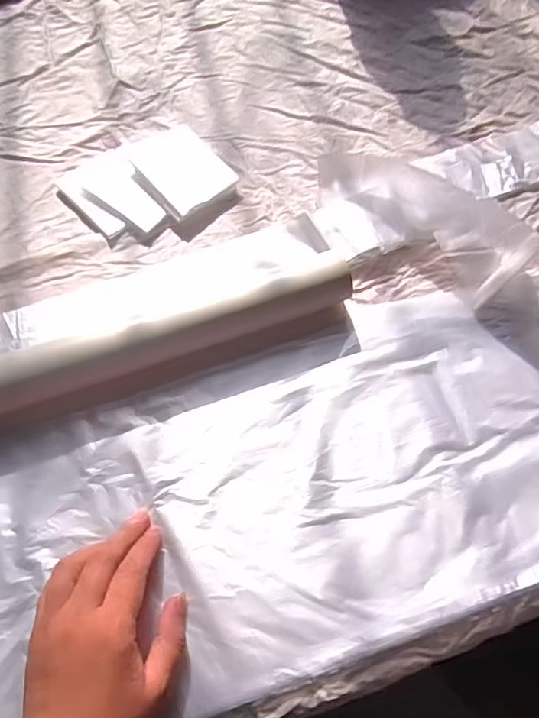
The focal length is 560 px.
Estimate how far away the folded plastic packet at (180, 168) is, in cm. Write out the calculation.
Opposite edges: (155, 133), (210, 202)
Actual span ≈ 7.9 cm
Apparent span = √((210 − 155)² + (202 − 133)²) = 88 px
Depth = focal length × actual span ÷ apparent span = 560 × 7.9 ÷ 88 = 50.3 cm
